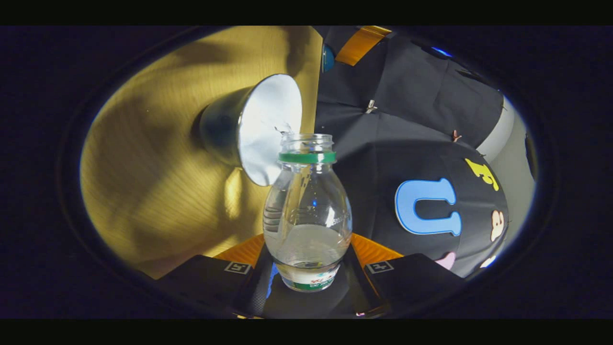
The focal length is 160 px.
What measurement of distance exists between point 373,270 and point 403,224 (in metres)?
0.472

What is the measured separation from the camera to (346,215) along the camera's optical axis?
0.097 m

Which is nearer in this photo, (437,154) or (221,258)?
(221,258)

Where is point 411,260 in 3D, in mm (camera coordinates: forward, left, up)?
(66, -66, -61)

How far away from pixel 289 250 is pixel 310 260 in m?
0.017

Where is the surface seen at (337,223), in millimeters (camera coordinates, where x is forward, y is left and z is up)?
(92, -19, -34)

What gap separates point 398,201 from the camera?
44.6cm

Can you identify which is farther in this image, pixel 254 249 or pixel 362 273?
pixel 254 249

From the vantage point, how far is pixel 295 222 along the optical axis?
0.291 feet

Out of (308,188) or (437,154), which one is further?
(437,154)

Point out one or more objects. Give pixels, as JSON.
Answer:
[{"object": "water bottle", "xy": [306, 215]}]

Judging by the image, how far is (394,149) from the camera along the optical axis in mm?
509

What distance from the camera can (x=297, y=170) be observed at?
9.0 centimetres

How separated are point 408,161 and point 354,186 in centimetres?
24.0

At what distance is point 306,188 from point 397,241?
493 mm

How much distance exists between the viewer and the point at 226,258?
81 millimetres

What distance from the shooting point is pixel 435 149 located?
45.9 centimetres

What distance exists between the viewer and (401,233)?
1.353 ft
